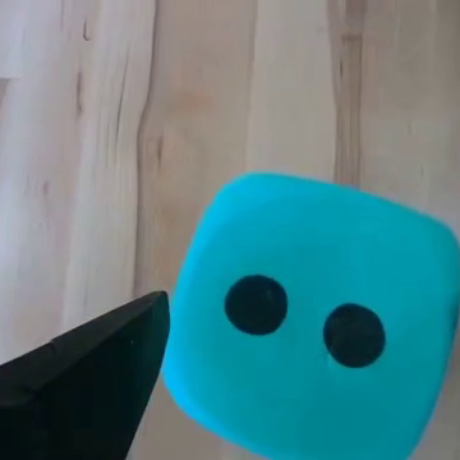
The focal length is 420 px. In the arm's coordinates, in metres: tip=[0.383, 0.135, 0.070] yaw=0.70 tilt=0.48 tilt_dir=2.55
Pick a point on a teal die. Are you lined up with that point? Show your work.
Teal die: pixel (318, 294)
Going straight down, the gripper lands at: (319, 305)
Gap right in the image: about 0.000 m
Gap up in the image: about 0.003 m
Image right, in the arm's axes = (cos(yaw), sin(yaw)) = (cos(0.70), sin(0.70)) = (0.765, 0.644)
Image up, in the arm's axes = (-sin(yaw), cos(yaw)) = (-0.644, 0.765)
Move = gap right * image right + gap up * image up = 0.000 * (0.765, 0.644) + 0.003 * (-0.644, 0.765) = (-0.002, 0.002) m
Goal = tip + move = (0.383, 0.135) + (-0.002, 0.002) = (0.381, 0.137) m
Length of the move = sqrt((-0.002)^2 + 0.002^2) = 0.003 m
Lined up (within 0.02 m)? 0.003 < 0.02, so yes
